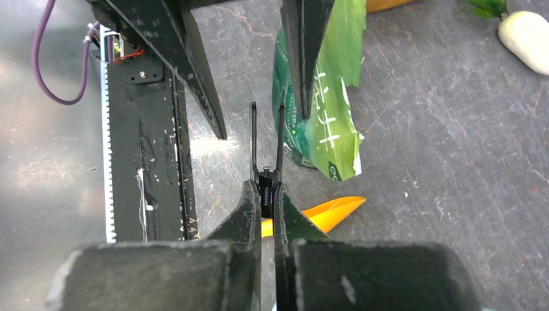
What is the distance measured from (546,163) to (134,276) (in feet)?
2.131

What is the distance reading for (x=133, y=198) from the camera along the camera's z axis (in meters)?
0.466

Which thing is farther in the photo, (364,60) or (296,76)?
(364,60)

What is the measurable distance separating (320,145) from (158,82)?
343 millimetres

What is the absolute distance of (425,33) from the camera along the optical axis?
51.6cm

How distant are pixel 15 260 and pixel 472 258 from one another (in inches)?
29.26

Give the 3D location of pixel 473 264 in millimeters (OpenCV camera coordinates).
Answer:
(322, 174, 444)

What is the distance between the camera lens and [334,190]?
46.8 cm

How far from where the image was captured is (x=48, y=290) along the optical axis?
0.445 meters

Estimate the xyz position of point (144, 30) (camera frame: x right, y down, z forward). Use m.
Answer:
(-0.053, -0.051, 0.114)

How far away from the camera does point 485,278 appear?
0.440 m

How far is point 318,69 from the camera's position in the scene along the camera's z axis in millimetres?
292

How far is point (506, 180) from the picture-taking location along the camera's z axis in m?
0.466

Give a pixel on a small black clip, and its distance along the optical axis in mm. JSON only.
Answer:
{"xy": [267, 175], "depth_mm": 151}

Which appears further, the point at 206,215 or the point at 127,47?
the point at 127,47

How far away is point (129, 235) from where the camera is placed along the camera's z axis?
45.5 centimetres

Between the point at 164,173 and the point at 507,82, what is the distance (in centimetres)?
62.8

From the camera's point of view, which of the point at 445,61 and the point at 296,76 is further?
the point at 445,61
